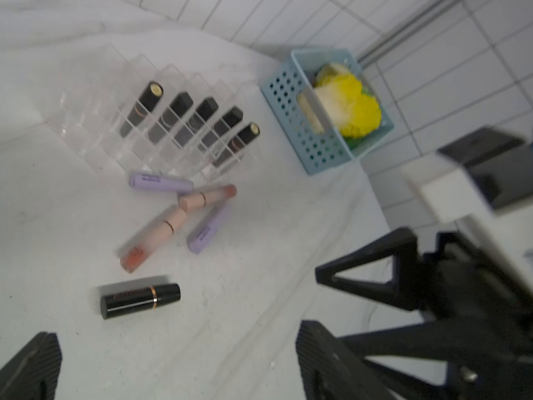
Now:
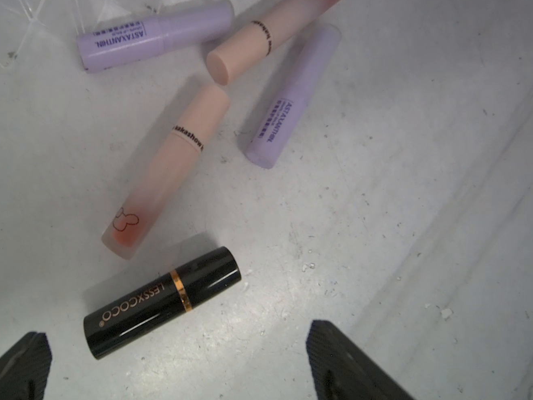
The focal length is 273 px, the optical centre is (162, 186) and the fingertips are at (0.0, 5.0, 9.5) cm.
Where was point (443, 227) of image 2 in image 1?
[271, 314]
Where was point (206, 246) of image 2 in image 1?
[164, 283]
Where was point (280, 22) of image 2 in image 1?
[210, 196]
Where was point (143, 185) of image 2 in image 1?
[146, 240]
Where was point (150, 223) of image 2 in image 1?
[144, 259]
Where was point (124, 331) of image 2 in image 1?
[124, 306]
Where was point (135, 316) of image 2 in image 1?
[131, 300]
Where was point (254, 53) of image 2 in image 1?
[199, 204]
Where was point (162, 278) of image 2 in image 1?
[145, 288]
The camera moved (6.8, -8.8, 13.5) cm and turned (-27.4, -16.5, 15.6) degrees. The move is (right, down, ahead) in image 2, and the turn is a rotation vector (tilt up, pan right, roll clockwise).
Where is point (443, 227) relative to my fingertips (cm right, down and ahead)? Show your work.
In image 1: (271, 314)
Lens distortion: small, but non-square pixels can throw off triangulation
Depth ≈ 17.4 cm
Right of the camera ≈ 17.9 cm
Down from the camera ≈ 2.4 cm
From the fingertips = (right, down, depth) - fingertips = (17.9, 2.4, 17.4) - (0.0, 5.0, 9.5) = (17.9, -2.6, 7.9) cm
Between the fingers? no
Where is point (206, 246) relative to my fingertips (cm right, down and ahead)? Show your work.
In image 1: (164, 283)
Lens distortion: small
Without the rotation = (164, 283) rotated by (27.4, 16.5, -15.6) degrees = (252, 135)
Parallax in y = 135 - 246 = -111 px
Pixels from centre = 135 - 186 = -51 px
Depth = (focal length · move down - pixels from centre · move ahead) / parallax = (273 · (-8.8) - (-51) · 13.5) / (-111) = (-2402.4 - (-688.5)) / (-111) = -1713.9 / (-111) = 15.4 cm
Right of the camera ≈ 2.5 cm
Down from the camera ≈ 3.2 cm
From the fingertips = (right, down, depth) - fingertips = (2.5, 3.2, 15.4) - (0.0, 5.0, 9.5) = (2.5, -1.8, 5.9) cm
Between the fingers? no
